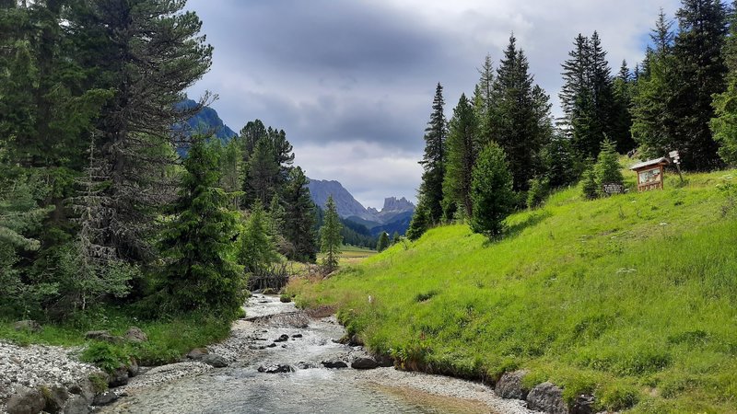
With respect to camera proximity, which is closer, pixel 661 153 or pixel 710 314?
pixel 710 314

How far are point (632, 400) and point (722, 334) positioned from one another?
364cm

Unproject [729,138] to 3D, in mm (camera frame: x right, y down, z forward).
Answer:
(19282, -3669, 22250)

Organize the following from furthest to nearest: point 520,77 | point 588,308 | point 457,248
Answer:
point 520,77 → point 457,248 → point 588,308

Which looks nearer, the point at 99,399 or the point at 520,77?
the point at 99,399

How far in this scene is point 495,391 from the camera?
14594mm

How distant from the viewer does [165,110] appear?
2700 centimetres

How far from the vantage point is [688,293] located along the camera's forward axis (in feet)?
47.8

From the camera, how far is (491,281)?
938 inches

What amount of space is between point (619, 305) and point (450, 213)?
154 feet

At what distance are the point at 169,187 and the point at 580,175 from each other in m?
40.8

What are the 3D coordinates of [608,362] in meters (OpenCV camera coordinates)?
(7.44, 4.84, 12.90)

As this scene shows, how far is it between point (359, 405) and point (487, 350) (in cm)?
599

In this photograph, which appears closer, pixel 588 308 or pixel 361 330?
pixel 588 308

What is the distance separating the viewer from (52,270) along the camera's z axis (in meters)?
19.1

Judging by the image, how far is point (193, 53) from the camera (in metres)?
26.9

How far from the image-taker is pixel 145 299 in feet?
73.8

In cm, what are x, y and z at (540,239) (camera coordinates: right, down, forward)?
(1161, 221, 2812)

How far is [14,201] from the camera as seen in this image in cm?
1680

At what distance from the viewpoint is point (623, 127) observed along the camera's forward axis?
60406mm

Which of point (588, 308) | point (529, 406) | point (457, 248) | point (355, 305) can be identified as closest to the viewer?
point (529, 406)

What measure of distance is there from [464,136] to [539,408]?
4233 cm

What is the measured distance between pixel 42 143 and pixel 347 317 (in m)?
19.7
